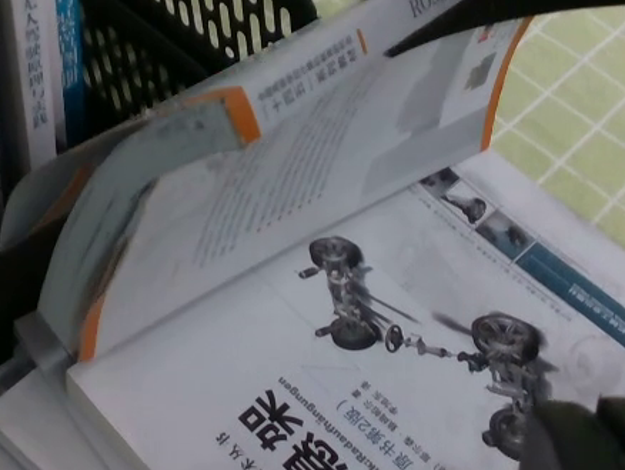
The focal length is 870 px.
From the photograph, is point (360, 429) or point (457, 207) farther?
point (457, 207)

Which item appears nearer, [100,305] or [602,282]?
[100,305]

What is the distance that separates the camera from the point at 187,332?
0.415 m

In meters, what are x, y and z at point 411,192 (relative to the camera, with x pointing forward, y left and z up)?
(0.503, -0.057, 0.025)

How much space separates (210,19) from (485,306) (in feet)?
0.764

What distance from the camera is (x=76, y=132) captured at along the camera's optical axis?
37.2cm

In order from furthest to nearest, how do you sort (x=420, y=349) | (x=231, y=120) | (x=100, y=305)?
(x=420, y=349) → (x=100, y=305) → (x=231, y=120)

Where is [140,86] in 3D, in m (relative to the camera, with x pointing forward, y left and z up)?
(0.459, 0.091, 0.079)

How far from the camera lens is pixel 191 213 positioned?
1.162 feet

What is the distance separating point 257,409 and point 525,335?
15.2cm

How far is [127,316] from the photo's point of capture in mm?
380

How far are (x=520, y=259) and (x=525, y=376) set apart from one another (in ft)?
0.247

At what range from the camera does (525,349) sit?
0.454m

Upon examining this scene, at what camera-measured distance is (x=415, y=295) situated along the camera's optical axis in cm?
46.0

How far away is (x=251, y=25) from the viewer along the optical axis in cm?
50.1

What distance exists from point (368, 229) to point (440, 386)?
0.098 metres

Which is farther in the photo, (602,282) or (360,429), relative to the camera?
(602,282)

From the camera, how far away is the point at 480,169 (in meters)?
0.527

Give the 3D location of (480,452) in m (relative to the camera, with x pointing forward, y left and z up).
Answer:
(0.411, -0.078, -0.101)

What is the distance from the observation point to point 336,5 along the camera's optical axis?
24.13 inches

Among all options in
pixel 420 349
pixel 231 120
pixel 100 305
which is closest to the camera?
pixel 231 120

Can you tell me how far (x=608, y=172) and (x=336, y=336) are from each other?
0.235 m

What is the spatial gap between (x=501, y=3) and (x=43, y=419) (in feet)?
0.835
